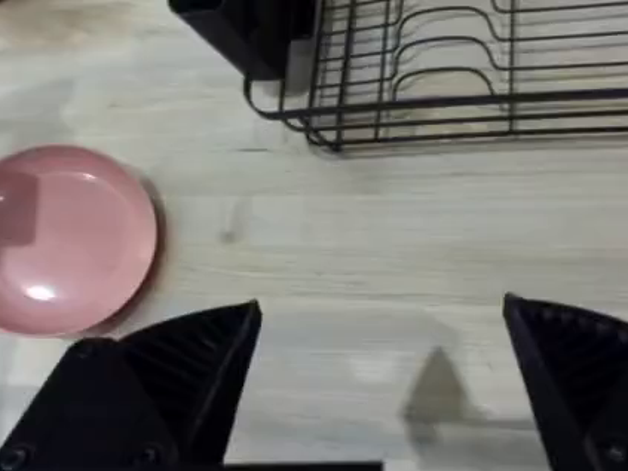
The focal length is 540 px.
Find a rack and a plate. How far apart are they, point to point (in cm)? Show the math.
Rack: at (422, 69), depth ≈ 48.0 cm
Plate: at (49, 269), depth ≈ 52.4 cm
Gap in the image plane ≈ 39.8 cm
Depth gap = 52.4 - 48.0 = 4.4 cm
Total distance = √(gap in the image plane² + depth gap²) = √(39.8² + 4.4²) = 40.0 cm
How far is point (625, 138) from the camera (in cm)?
42.1
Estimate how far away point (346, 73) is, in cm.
49.6
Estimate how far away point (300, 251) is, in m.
0.47
